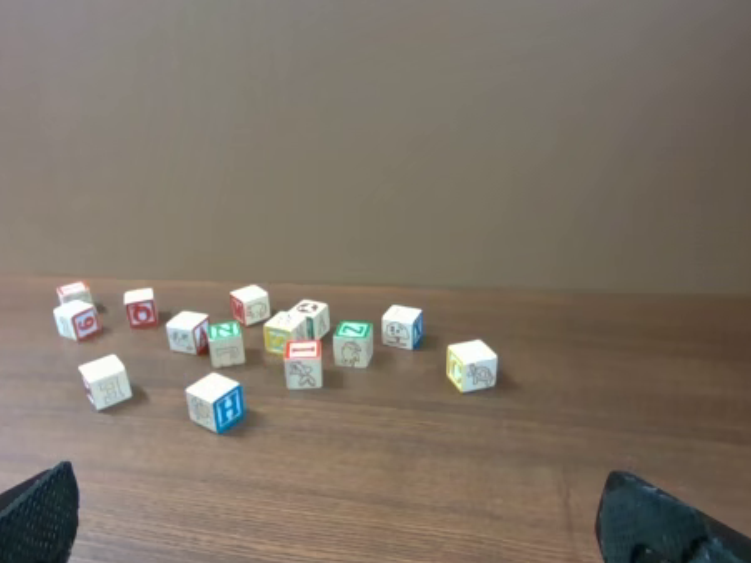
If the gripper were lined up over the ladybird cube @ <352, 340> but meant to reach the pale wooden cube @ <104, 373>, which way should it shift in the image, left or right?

left

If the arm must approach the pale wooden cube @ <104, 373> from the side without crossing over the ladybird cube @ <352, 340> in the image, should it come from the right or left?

left

